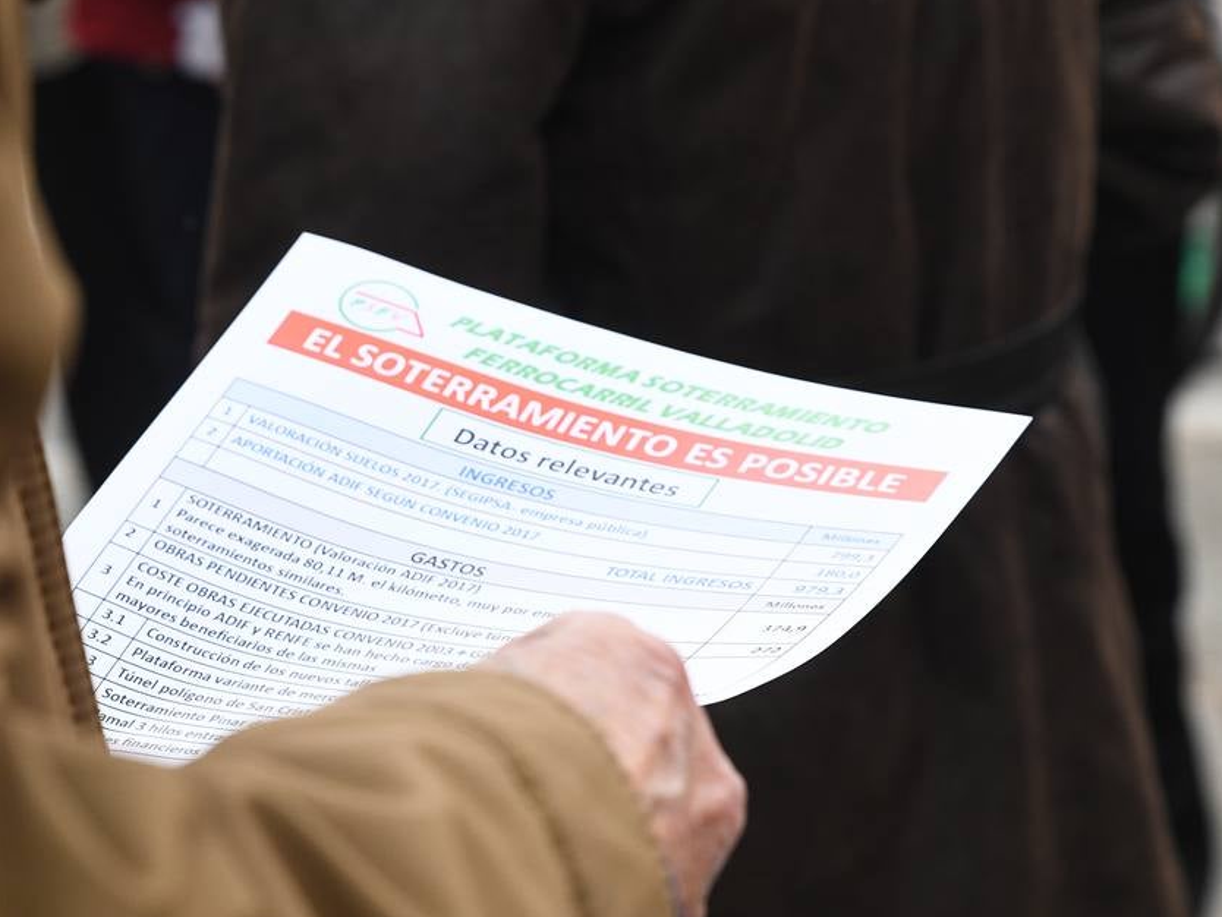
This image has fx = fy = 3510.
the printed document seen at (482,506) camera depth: 822 mm.
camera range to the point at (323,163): 1116 mm.
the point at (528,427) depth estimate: 827 mm.
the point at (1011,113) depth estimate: 1199 mm.
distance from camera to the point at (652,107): 1109 mm.
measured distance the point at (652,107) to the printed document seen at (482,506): 323 mm.
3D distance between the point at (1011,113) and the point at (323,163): 255 mm.
